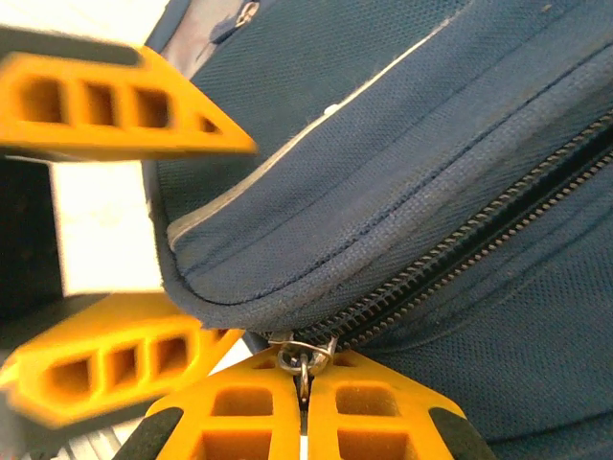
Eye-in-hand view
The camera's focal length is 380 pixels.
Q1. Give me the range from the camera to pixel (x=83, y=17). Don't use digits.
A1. twenty-two inches

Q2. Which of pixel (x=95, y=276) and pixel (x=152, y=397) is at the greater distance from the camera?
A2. pixel (x=95, y=276)

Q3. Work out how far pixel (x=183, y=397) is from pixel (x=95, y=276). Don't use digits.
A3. fifteen inches

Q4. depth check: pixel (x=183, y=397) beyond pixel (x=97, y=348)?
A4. no

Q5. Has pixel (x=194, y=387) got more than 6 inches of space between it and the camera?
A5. no

